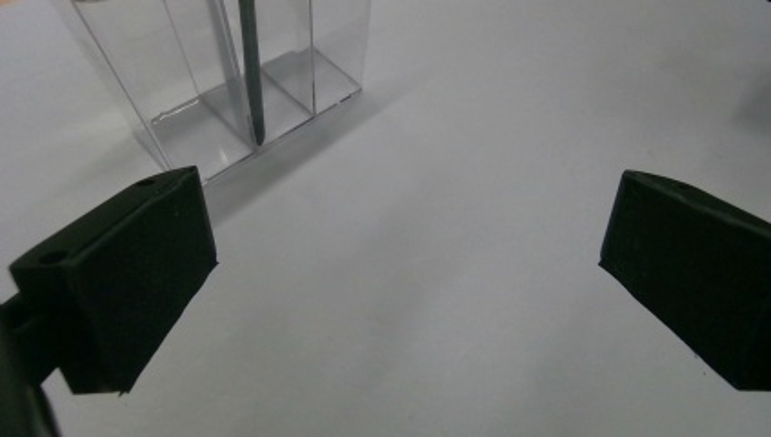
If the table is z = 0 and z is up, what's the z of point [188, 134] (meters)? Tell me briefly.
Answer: It's 0.037 m up.
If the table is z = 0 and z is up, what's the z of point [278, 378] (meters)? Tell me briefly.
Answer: It's 0.000 m up.
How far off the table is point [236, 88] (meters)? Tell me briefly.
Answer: It's 0.049 m up.
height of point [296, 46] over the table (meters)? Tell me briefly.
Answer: Its height is 0.056 m.
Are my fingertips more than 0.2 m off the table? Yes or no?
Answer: No.
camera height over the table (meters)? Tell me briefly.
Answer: The camera is at 0.177 m.
